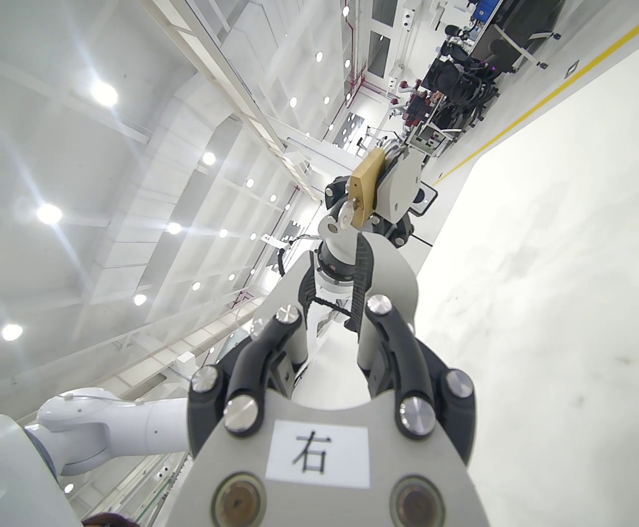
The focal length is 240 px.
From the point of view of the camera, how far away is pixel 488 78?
3.038 m

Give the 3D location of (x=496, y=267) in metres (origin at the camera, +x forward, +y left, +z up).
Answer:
(0.311, -0.246, -0.027)

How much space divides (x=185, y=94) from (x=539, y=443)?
3806mm

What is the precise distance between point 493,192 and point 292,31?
15.797 ft

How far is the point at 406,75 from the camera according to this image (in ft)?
17.226

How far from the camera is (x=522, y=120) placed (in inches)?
77.61

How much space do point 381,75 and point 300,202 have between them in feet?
11.261

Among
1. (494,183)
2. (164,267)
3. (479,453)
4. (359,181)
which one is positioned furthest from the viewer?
(164,267)

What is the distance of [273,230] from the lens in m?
6.201

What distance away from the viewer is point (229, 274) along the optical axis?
578.9 cm

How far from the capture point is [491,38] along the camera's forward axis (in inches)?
92.57

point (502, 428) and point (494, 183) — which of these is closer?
point (502, 428)

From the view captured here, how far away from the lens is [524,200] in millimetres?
316

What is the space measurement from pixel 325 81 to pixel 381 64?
1348mm

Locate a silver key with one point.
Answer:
(343, 217)

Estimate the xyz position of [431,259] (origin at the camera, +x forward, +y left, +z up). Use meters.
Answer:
(0.562, -0.278, -0.028)

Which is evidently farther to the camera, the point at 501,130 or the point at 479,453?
the point at 501,130

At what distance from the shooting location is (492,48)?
8.091 feet
